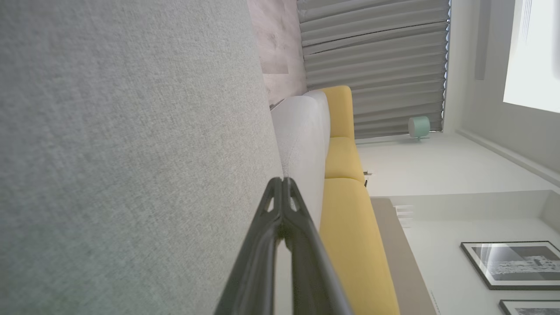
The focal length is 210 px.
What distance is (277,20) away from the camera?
74.71 inches

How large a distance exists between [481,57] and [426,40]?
0.708 meters

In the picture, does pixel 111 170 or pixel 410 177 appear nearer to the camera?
pixel 111 170

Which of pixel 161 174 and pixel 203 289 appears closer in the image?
pixel 161 174

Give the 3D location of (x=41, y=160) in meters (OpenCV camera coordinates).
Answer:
(-0.094, -0.002, 0.080)

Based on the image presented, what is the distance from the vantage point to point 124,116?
0.113 metres

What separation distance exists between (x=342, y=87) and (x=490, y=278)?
2.309 meters

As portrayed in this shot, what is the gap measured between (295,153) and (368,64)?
3156 mm

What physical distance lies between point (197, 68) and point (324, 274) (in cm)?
17.8

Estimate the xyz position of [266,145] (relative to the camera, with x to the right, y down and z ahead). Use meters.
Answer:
(-0.019, -0.031, 0.315)

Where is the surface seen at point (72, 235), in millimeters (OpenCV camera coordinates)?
(-89, 30, 88)

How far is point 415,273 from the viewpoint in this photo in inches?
45.71

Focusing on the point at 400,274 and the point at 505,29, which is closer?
the point at 400,274

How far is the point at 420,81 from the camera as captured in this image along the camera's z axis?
311.4 centimetres

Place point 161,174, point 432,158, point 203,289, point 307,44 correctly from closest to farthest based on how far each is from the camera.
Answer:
point 161,174 → point 203,289 → point 432,158 → point 307,44

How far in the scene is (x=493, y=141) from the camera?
2515mm

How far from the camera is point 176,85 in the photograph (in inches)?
5.87

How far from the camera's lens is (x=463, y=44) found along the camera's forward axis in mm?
2764

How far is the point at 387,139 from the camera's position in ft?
11.161

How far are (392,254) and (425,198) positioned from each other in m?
0.829

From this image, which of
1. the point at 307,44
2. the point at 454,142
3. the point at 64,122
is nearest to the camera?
the point at 64,122

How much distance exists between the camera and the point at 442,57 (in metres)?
2.941

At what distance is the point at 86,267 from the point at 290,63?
2.510 m
